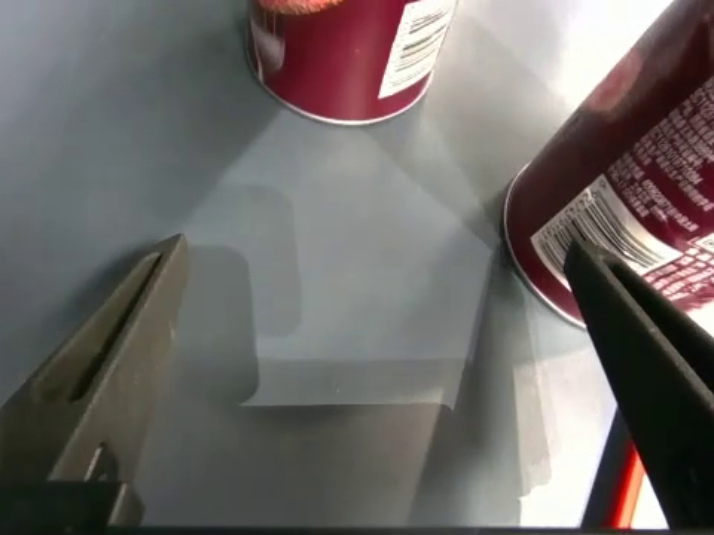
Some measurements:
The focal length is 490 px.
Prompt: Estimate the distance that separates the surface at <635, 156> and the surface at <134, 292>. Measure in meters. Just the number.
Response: 0.108

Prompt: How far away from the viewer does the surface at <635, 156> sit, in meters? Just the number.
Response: 0.102

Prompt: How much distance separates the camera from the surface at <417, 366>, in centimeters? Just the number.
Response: 13.5

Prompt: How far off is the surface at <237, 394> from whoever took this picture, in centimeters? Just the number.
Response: 12.6

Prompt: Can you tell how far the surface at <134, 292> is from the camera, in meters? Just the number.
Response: 0.101

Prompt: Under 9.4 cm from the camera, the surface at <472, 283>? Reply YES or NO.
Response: NO

